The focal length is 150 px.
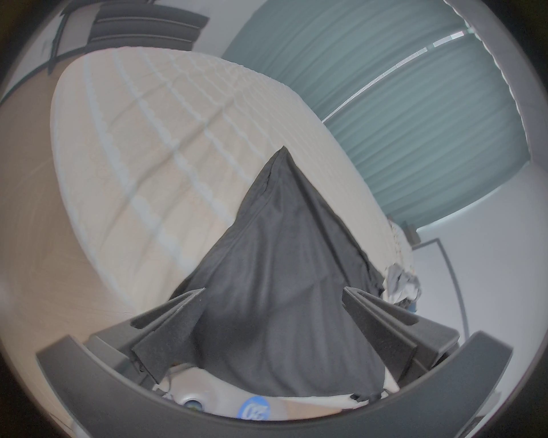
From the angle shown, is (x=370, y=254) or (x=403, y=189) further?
(x=403, y=189)

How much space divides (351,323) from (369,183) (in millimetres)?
1653

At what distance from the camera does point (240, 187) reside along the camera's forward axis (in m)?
0.218

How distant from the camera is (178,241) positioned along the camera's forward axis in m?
0.135

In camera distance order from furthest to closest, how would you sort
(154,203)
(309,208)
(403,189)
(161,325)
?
(403,189)
(309,208)
(154,203)
(161,325)

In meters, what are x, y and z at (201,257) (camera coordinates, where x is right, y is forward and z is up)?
(-0.076, 0.144, -0.041)

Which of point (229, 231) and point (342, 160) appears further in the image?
point (342, 160)

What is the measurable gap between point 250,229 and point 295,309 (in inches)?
5.05

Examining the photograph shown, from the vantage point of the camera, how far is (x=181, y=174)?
0.529 feet

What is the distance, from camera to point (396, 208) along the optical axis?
1.440 metres

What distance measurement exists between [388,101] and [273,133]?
1.511 metres

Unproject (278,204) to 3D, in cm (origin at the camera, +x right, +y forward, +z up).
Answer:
(1.0, 24.7, 2.5)

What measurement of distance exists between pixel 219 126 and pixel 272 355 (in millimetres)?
361

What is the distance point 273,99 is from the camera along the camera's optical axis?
0.515m

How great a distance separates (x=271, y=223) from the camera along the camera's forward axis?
222 mm

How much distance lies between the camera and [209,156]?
0.655ft

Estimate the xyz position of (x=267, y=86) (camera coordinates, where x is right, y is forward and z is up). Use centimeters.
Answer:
(-2.9, 57.3, 64.6)

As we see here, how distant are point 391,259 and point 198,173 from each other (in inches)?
41.38

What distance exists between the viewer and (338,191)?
0.505m

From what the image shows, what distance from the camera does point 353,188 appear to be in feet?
2.322

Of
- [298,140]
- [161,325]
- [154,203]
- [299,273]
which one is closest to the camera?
[161,325]

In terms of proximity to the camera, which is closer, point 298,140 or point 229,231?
point 229,231

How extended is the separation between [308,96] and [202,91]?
60.01 inches
